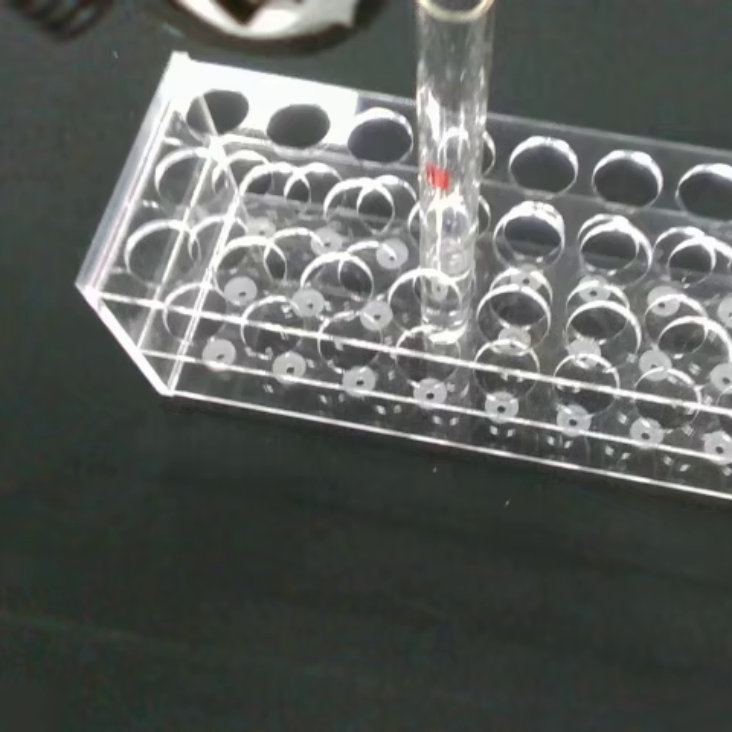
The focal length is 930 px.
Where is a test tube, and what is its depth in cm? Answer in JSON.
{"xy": [455, 29], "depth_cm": 18.7}
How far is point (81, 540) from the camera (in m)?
0.292
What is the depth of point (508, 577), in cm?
29.0
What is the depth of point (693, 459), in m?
0.303
